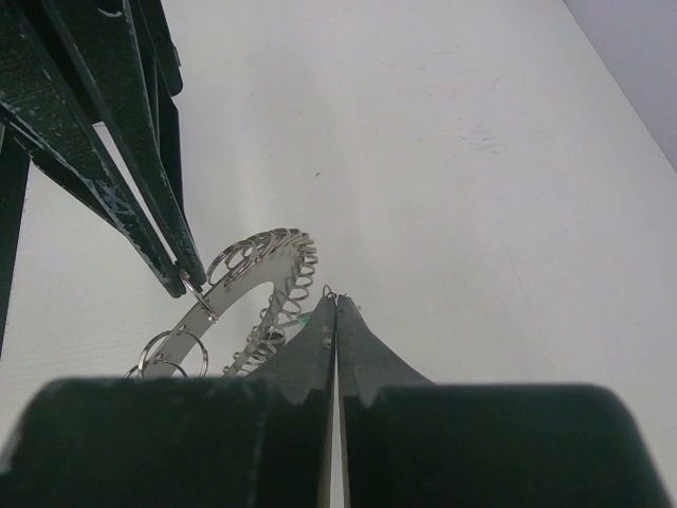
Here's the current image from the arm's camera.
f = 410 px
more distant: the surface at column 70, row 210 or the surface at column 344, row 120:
surface at column 344, row 120
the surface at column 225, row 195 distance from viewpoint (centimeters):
39.8
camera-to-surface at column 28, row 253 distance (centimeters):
35.1
